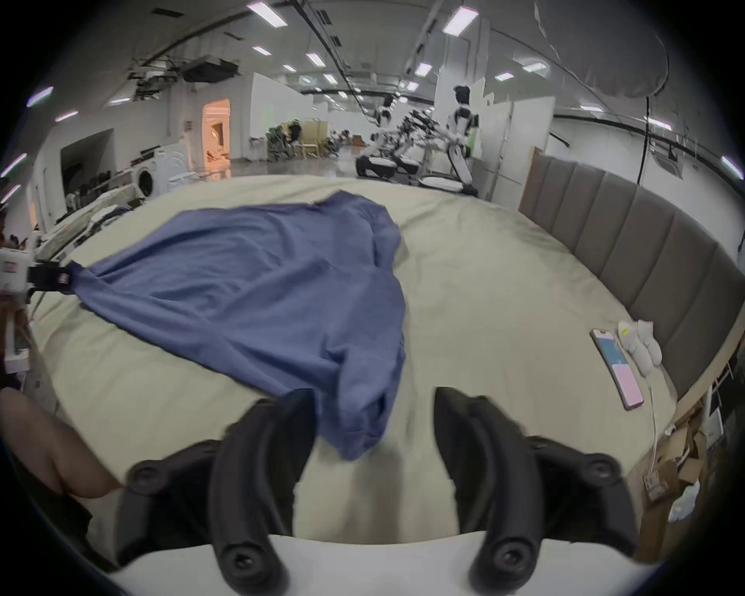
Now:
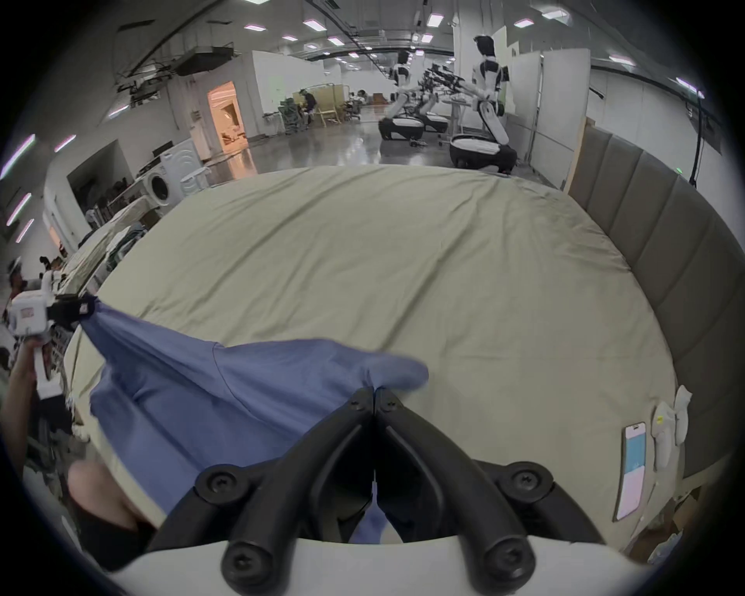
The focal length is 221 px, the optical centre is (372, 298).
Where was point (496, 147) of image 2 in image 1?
[460, 185]
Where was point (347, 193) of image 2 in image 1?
[335, 188]
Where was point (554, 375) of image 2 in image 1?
[510, 283]
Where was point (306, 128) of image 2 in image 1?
[287, 158]
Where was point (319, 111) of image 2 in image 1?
[301, 143]
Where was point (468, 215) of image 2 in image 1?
[431, 208]
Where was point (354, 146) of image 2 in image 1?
[330, 179]
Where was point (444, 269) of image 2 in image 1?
[414, 226]
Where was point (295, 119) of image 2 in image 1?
[278, 147]
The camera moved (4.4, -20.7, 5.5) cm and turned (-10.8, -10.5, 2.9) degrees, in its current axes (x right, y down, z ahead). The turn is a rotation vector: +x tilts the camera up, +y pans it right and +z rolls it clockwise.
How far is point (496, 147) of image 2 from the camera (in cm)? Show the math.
Match in image 1: (460, 185)
Lens distortion: too large to triangulate
Estimated depth ≈ 164.3 cm
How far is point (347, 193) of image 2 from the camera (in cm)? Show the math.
Match in image 1: (335, 188)
Lens distortion: too large to triangulate
Estimated depth ≈ 58.3 cm
